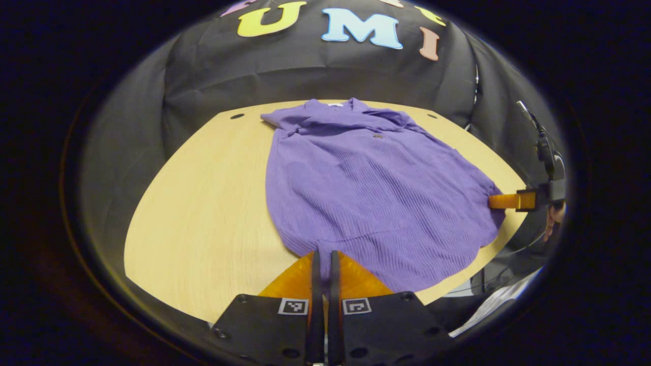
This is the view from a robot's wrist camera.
Prompt: Quick one: the spot at pixel x=415, y=226 nearer the lens than the wooden table at x=203, y=203?
Response: yes

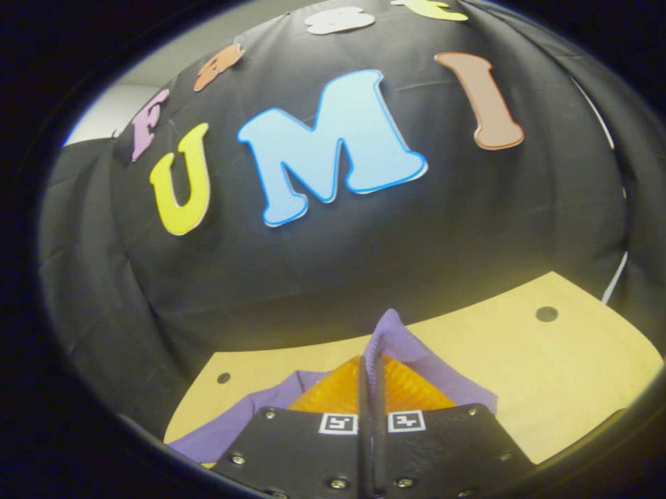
Prompt: Quick one: the spot at pixel x=221, y=339 nearer the lens than the spot at pixel x=348, y=147?
Response: no

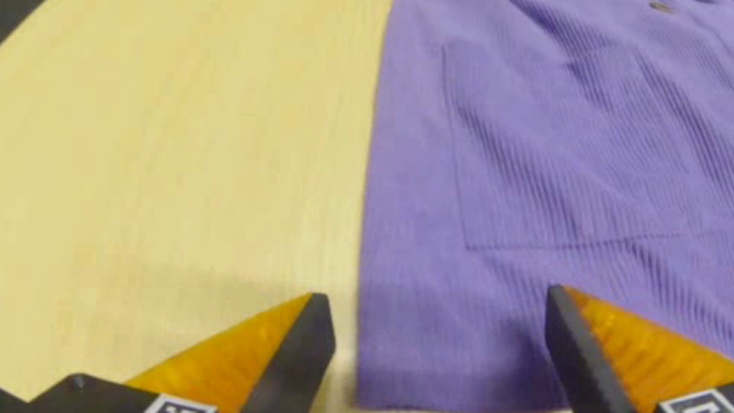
Prompt: Quick one: the purple garment at x=612, y=136 nearer the lens than the small dark button at x=663, y=5?
Response: yes

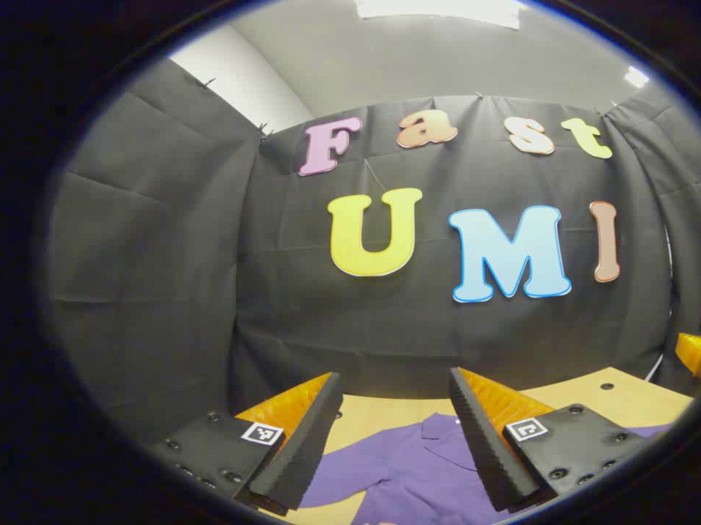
Prompt: Quick one: the spot at pixel x=458, y=240 nearer the lens than the spot at pixel x=242, y=281?
Response: yes

